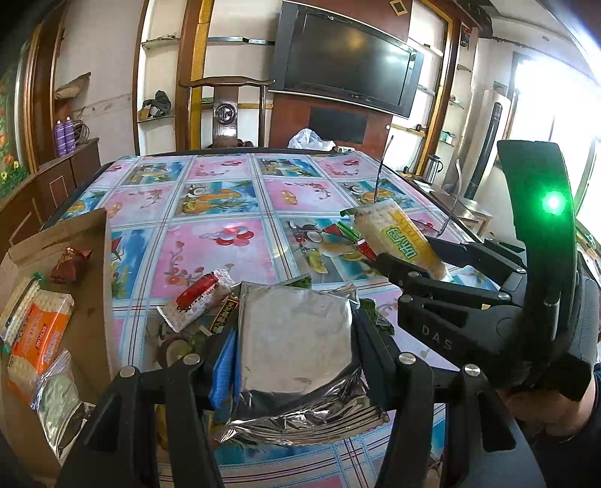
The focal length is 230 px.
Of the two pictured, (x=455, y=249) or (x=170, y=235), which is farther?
(x=170, y=235)

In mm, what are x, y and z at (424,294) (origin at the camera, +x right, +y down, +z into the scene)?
(74, 25, 121)

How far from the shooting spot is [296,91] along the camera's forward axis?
124.1cm

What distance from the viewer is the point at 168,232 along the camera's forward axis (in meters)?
0.26

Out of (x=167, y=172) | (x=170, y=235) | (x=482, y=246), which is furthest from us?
(x=167, y=172)

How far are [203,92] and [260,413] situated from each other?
1597mm

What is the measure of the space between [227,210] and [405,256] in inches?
9.66

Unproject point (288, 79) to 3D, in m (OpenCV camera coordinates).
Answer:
(-0.071, -1.104, 1.164)

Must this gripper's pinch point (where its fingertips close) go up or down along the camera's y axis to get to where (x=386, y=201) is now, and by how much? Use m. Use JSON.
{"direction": "up", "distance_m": 0.084}

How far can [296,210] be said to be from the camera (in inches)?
13.45

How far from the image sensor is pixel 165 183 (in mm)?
375

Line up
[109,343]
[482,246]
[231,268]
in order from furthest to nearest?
1. [231,268]
2. [482,246]
3. [109,343]

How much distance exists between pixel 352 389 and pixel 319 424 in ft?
0.07

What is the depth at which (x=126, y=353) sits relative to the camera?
0.443 ft

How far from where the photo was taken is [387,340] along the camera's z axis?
0.09 m

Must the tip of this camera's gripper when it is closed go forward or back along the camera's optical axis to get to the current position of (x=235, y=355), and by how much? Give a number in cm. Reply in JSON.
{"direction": "back", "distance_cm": 3.9}

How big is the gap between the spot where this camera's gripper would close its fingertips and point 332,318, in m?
0.03

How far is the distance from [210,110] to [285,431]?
1594 millimetres

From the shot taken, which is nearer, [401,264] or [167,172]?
[401,264]

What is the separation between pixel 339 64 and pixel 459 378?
68.82 inches

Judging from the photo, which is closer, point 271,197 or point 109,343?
point 109,343

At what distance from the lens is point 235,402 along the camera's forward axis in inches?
3.02

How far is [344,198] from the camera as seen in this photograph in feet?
1.33

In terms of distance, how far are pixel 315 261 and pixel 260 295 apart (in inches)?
5.94

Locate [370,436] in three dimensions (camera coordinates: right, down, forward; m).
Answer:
(0.050, 0.128, 0.118)

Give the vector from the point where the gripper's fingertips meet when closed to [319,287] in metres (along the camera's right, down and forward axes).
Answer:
(0.020, 0.000, 0.096)

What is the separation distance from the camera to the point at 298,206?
0.35 metres
